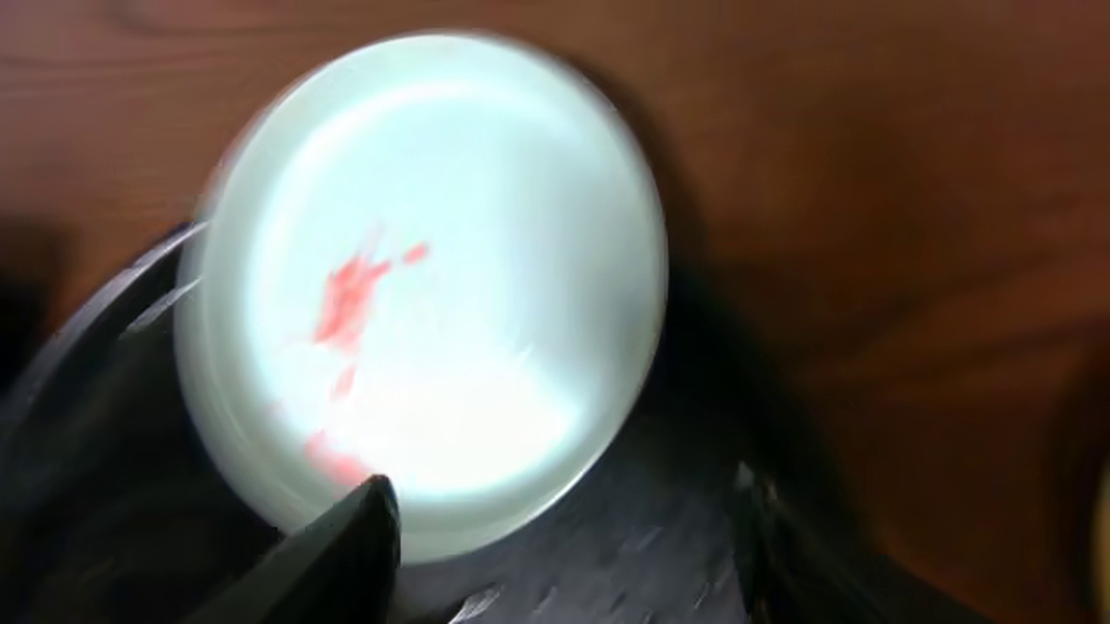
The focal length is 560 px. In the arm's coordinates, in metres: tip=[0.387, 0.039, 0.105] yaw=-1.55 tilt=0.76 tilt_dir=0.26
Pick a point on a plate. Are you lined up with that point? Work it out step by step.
Plate: at (425, 262)
Where the gripper would land if it went straight down: (617, 503)
Offset right in the image ≈ -0.070 m
Offset up in the image ≈ 0.089 m
Image right, in the arm's axes = (cos(yaw), sin(yaw)) = (cos(-1.55), sin(-1.55)) = (0.021, -1.000)
Image up, in the arm's axes = (-sin(yaw), cos(yaw)) = (1.000, 0.021)
Move = offset right × image right + offset up × image up = -0.070 × (0.021, -1.000) + 0.089 × (1.000, 0.021) = (0.088, 0.072) m
Goal = tip + move = (0.387, 0.039) + (0.088, 0.072) = (0.475, 0.111) m
Distance to move = √(0.088² + 0.072²) = 0.114 m
Lined up (within 0.02 m)? 0.114 ≥ 0.02, so no
